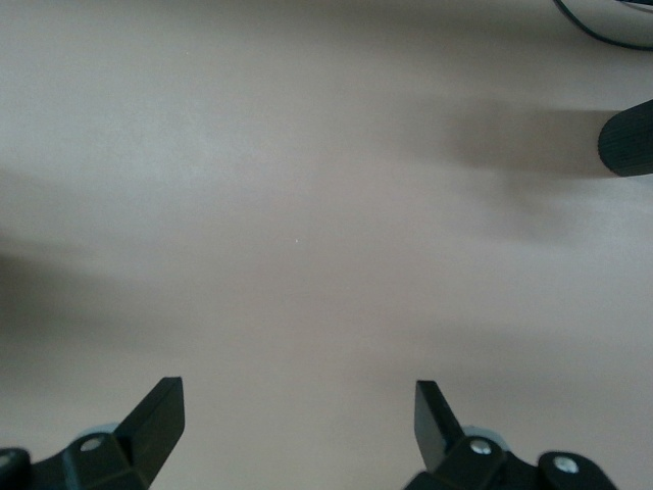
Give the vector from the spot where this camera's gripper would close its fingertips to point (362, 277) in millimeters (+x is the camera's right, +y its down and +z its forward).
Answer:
(61, -14, 430)

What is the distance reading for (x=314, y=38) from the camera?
1.879ft

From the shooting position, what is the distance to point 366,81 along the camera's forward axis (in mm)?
575

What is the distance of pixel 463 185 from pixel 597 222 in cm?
20.6

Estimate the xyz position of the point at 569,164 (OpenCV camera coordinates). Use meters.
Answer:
(0.354, -0.120, 0.576)

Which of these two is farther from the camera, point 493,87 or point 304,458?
point 304,458

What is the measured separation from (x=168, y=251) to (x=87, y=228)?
0.132 m

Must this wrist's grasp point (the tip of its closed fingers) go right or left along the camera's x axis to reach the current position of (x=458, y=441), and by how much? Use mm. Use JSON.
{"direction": "right", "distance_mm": 48}

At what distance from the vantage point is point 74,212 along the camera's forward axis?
0.599 meters

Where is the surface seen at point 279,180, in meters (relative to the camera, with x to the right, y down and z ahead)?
(-0.074, -0.099, 0.588)

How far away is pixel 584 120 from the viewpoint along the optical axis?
1.873ft

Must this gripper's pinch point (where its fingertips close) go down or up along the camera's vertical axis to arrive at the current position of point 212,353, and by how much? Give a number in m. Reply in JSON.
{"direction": "down", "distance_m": 0.106}

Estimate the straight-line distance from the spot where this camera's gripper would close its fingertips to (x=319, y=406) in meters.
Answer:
0.484

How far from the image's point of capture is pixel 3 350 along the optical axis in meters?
0.616

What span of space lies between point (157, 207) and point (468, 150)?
1.549ft

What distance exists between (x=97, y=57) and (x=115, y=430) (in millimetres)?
641

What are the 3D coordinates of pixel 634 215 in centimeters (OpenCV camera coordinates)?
(45.1, -4.5, 57.8)

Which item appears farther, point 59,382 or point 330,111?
point 59,382

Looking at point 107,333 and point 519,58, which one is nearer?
point 519,58

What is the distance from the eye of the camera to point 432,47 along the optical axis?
0.570 meters

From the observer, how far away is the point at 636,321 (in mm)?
588

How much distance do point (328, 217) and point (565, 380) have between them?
1.438 ft

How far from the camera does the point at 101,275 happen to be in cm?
60.4

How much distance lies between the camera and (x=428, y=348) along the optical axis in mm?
599

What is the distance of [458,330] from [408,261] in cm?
12.9
